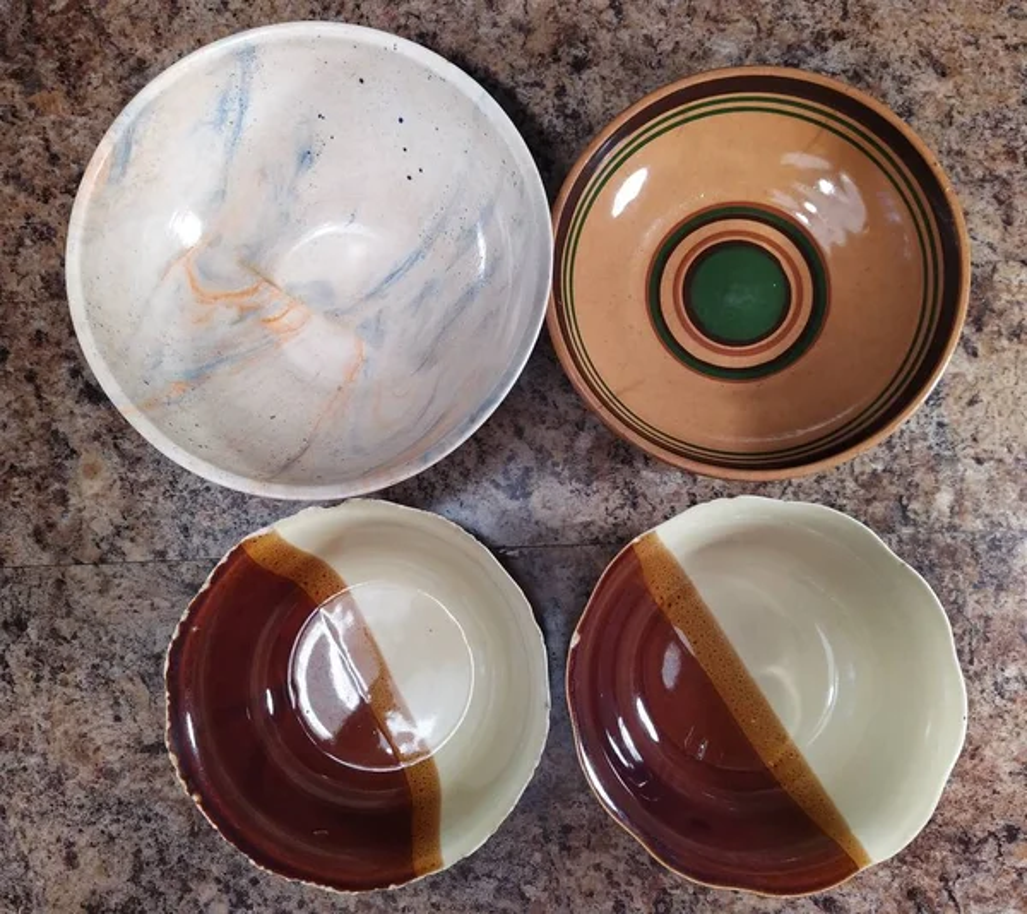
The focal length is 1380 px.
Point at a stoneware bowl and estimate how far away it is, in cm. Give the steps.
Location: (310, 259)
Edges: (88, 358), (533, 163)
Apparent size = sqrt((533 - 88)^2 + (358 - 163)^2) = 486 px
Physical size ≈ 19.2 cm
Distance = focal length * physical size / apparent size = 1380 * 19.2 / 486 = 54.5 cm
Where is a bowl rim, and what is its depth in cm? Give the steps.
Location: (192, 456)
Edges: (175, 462), (435, 52)
Apparent size = sqrt((435 - 175)^2 + (462 - 52)^2) = 485 px
Physical size ≈ 18.4 cm
Distance = focal length * physical size / apparent size = 1380 * 18.4 / 485 = 52.4 cm
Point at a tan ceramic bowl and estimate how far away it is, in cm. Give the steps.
Location: (755, 273)
Edges: (550, 324), (961, 221)
Apparent size = sqrt((961 - 550)^2 + (324 - 221)^2) = 424 px
Physical size ≈ 16.8 cm
Distance = focal length * physical size / apparent size = 1380 * 16.8 / 424 = 54.7 cm
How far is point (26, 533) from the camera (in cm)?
59.3
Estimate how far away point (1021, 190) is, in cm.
57.3
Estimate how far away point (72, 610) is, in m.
0.59
